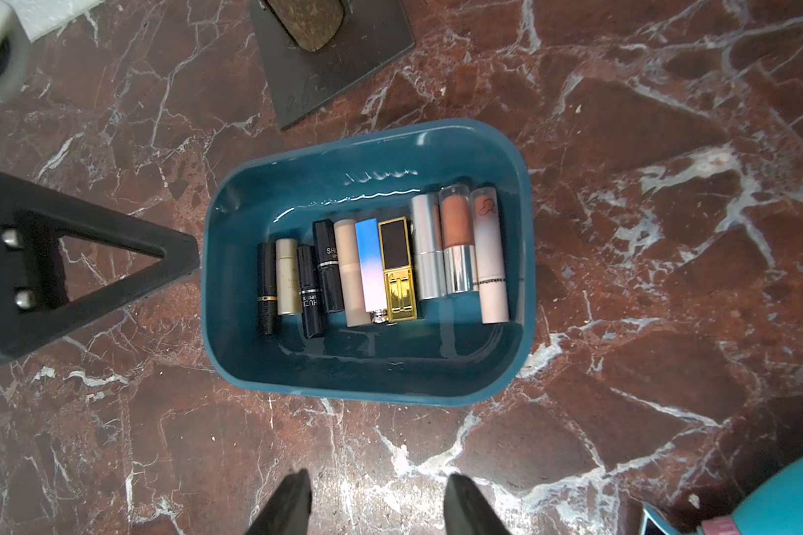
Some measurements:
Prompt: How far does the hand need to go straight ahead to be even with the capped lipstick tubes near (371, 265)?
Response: 19.0 centimeters

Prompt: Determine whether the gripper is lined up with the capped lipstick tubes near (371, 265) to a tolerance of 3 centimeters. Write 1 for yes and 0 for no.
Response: 1

